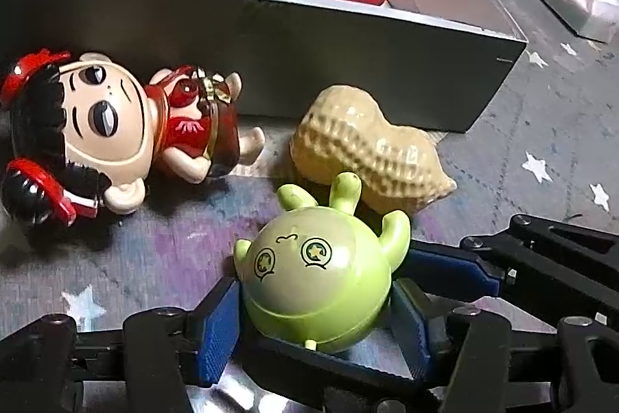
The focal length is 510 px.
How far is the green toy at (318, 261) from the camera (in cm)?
15.1
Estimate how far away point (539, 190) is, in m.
0.293
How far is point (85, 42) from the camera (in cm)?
18.0
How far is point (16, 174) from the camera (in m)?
0.137
